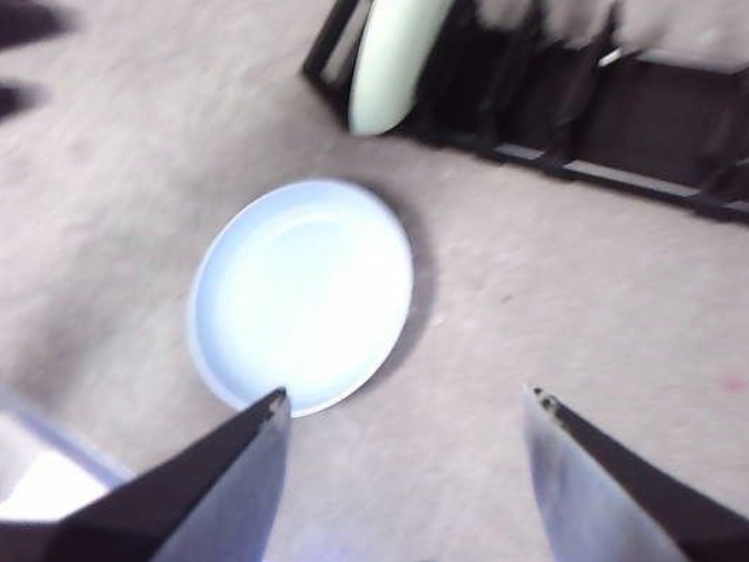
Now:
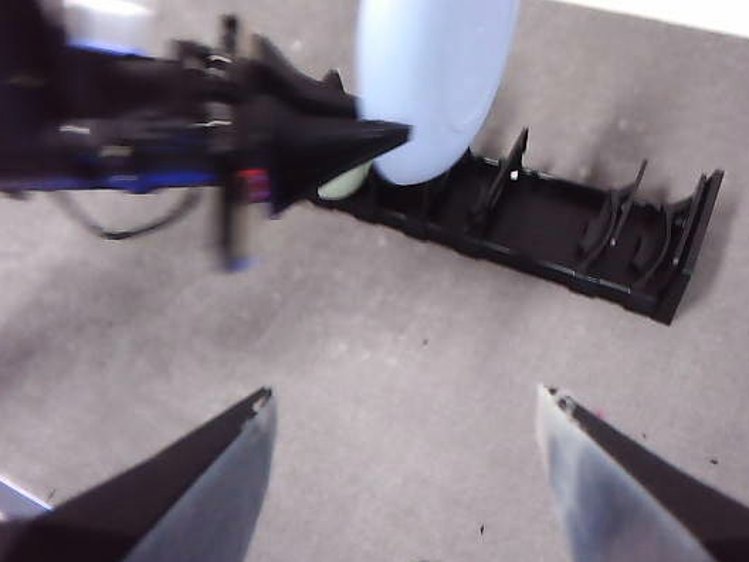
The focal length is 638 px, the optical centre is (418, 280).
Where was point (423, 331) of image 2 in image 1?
[503, 285]
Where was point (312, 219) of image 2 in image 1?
[367, 151]
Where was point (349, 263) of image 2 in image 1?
[414, 203]
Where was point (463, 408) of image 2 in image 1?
[555, 380]
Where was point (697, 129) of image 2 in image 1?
out of view
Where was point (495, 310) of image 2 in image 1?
[593, 250]
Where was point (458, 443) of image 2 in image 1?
hidden
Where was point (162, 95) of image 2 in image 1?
moved
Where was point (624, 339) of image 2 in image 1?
out of view
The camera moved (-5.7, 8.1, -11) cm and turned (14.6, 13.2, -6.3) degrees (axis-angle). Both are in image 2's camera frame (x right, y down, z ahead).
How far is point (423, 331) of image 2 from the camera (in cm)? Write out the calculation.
Match in image 1: (503, 285)
Lens distortion: small
Without the rotation = (503, 285) rotated by (-14.6, -13.2, 6.3) degrees = (345, 453)
Disparity in y = 453 - 331 = 122 px
Pixels from centre = 453 - 280 = 173 px
Depth = (focal length * move down - pixels from centre * move ahead) / disparity = (638 * 8.1 - 173 * (-11)) / 122 = (5167.8 - (-1903)) / 122 = 7070.8 / 122 = 58.0 cm
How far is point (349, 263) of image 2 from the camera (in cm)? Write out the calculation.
Match in image 1: (414, 203)
Lens distortion: small
Without the rotation = (414, 203) rotated by (-14.6, -13.2, 6.3) degrees = (263, 359)
Disparity in y = 359 - 263 = 96 px
Pixels from centre = 359 - 280 = 79 px
Depth = (focal length * move down - pixels from centre * move ahead) / disparity = (638 * 8.1 - 79 * (-11)) / 96 = (5167.8 - (-869)) / 96 = 6036.8 / 96 = 62.9 cm
